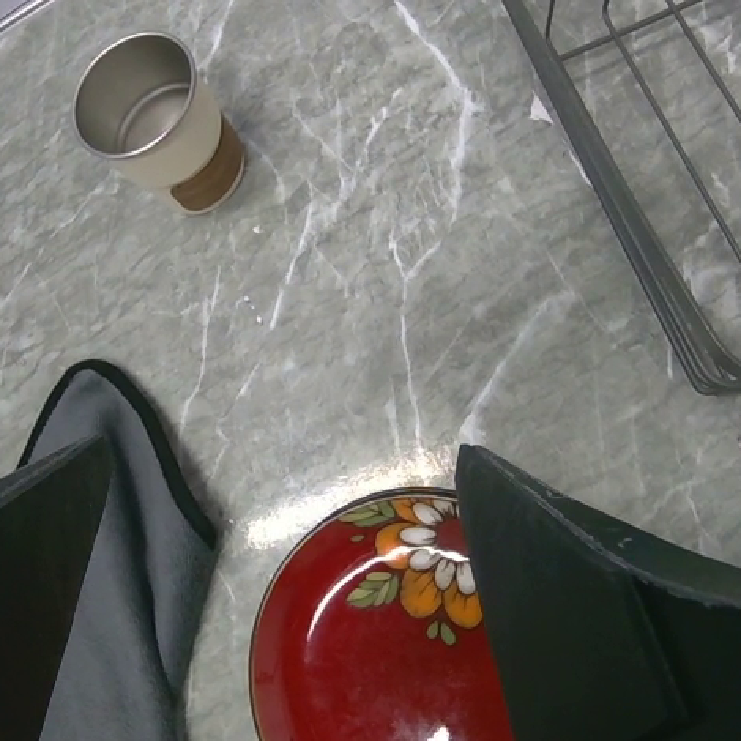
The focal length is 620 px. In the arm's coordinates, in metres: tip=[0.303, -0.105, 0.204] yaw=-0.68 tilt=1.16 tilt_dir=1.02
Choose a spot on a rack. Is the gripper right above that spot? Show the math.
Rack: pixel (711, 363)
Going straight down, the gripper lands at: (382, 501)
Error right in the image: about 0.154 m
Error up in the image: about 0.067 m
Image right, in the arm's axes = (cos(yaw), sin(yaw)) = (cos(-0.68), sin(-0.68)) = (0.778, -0.629)
Image up, in the arm's axes = (-sin(yaw), cos(yaw)) = (0.629, 0.778)
Move = error right * image right + error up * image up = 0.154 * (0.778, -0.629) + 0.067 * (0.629, 0.778) = (0.162, -0.045) m
Target = tip + move = (0.303, -0.105) + (0.162, -0.045) = (0.465, -0.150) m
Length of the move = sqrt(0.162^2 + (-0.045)^2) = 0.168 m
Lined up (within 0.02 m)? 0.168 >= 0.02, so no
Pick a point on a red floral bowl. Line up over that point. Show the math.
Red floral bowl: pixel (372, 661)
Going straight down, the gripper lands at: (382, 501)
Error right in the image: about -0.008 m
Error up in the image: about -0.072 m
Image right, in the arm's axes = (cos(yaw), sin(yaw)) = (cos(-0.68), sin(-0.68)) = (0.778, -0.629)
Image up, in the arm's axes = (-sin(yaw), cos(yaw)) = (0.629, 0.778)
Move = error right * image right + error up * image up = -0.008 * (0.778, -0.629) + (-0.072) * (0.629, 0.778) = (-0.052, -0.051) m
Target = tip + move = (0.303, -0.105) + (-0.052, -0.051) = (0.251, -0.156) m
Length of the move = sqrt((-0.052)^2 + (-0.051)^2) = 0.073 m
Lined up to begin with (within 0.02 m)? 0.073 >= 0.02, so no
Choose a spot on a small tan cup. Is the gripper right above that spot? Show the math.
Small tan cup: pixel (147, 117)
Going straight down, the gripper lands at: (382, 501)
Error right in the image: about -0.143 m
Error up in the image: about 0.236 m
Image right, in the arm's axes = (cos(yaw), sin(yaw)) = (cos(-0.68), sin(-0.68)) = (0.778, -0.629)
Image up, in the arm's axes = (-sin(yaw), cos(yaw)) = (0.629, 0.778)
Move = error right * image right + error up * image up = -0.143 * (0.778, -0.629) + 0.236 * (0.629, 0.778) = (0.037, 0.274) m
Target = tip + move = (0.303, -0.105) + (0.037, 0.274) = (0.340, 0.169) m
Length of the move = sqrt(0.037^2 + 0.274^2) = 0.276 m
Lined up (within 0.02 m)? 0.276 >= 0.02, so no
